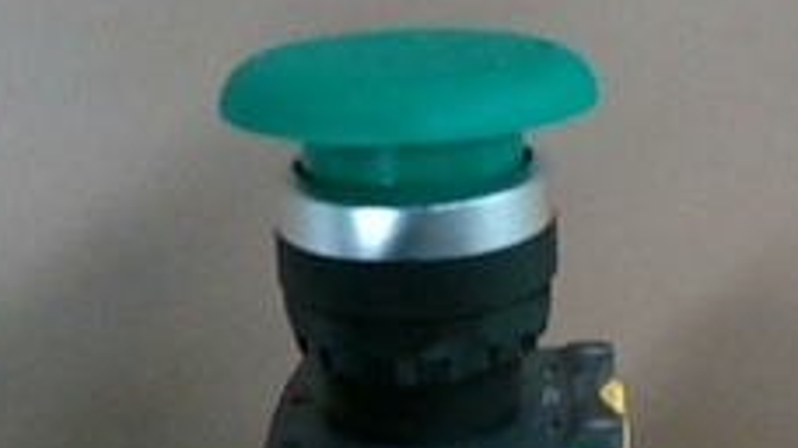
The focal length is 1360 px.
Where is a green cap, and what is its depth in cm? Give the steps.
Position in the image: (397, 117)
Endpoints: (222, 115), (579, 115)
Apparent size = 579 - 222 = 357 px
Real size ≈ 3.6 cm
Depth = focal length * real size / apparent size = 1360 * 3.6 / 357 = 13.7 cm
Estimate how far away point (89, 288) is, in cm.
34.8
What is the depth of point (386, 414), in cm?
13.6
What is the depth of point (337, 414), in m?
0.140
